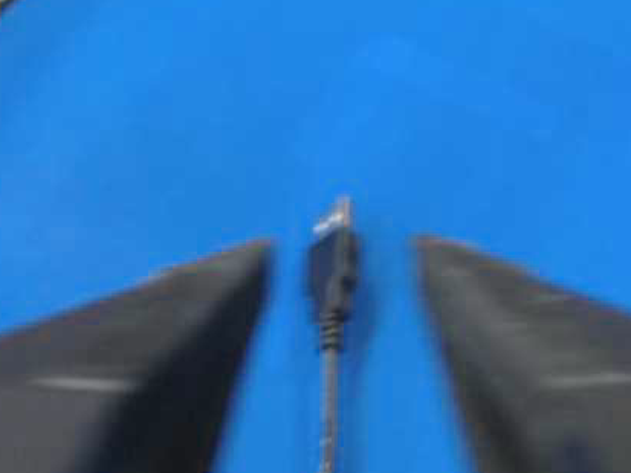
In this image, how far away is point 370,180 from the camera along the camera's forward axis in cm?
30.6

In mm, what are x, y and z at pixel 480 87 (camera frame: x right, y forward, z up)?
(56, 337, 51)

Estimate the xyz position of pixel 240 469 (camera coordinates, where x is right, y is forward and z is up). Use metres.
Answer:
(-0.018, 0.244, -0.057)

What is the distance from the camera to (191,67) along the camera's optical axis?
1.091ft

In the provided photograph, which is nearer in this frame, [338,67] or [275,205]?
[275,205]

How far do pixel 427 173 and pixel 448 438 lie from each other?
9.1cm

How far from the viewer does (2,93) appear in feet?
1.05

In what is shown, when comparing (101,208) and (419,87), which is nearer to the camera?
(101,208)

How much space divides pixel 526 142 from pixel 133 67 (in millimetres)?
131

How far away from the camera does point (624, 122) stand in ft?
1.09

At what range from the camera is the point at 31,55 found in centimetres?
33.1

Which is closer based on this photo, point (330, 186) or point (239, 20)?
point (330, 186)

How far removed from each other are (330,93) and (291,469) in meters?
0.14

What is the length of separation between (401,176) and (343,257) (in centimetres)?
4.4

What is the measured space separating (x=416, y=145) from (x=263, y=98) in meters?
0.05

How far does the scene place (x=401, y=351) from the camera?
0.874ft

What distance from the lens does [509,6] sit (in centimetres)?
37.0

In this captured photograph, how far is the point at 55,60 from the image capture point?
330mm

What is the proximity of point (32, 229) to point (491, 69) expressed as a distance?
0.16 metres

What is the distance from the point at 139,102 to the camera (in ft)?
1.05

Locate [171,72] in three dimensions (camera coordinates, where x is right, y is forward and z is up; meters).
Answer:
(-0.048, 0.331, 0.054)
